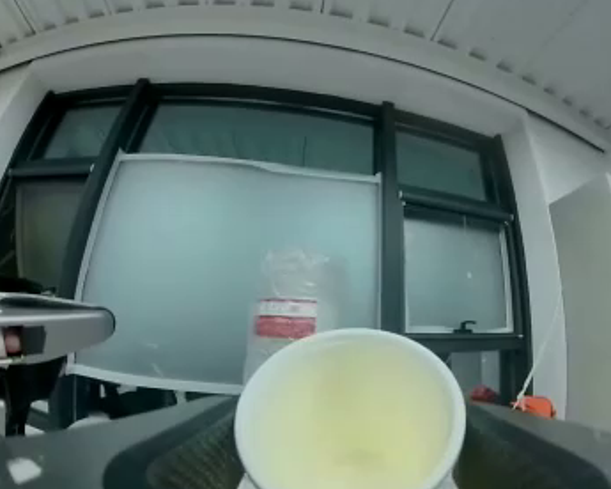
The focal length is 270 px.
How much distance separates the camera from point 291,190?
1509 mm

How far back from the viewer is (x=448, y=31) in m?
1.309

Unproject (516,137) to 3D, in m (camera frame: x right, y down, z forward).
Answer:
(1.482, -0.820, 1.515)

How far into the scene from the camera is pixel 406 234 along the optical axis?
1446mm

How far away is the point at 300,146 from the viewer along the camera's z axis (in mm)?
1702

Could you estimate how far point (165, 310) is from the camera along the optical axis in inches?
49.84

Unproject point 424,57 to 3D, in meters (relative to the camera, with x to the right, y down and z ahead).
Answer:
(0.703, -1.208, 1.417)

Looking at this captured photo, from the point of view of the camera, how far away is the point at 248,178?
1.517m

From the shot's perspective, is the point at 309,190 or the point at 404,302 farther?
the point at 309,190

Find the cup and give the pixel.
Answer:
[351, 427]

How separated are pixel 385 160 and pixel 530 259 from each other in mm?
1099

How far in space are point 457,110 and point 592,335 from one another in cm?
163.3

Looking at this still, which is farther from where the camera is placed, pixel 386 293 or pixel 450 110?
pixel 450 110

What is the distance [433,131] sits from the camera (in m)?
1.749

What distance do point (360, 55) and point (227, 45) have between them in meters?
0.782

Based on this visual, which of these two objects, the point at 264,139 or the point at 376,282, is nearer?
the point at 376,282

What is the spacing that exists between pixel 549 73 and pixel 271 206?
219.1 cm

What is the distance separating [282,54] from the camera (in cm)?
144.3
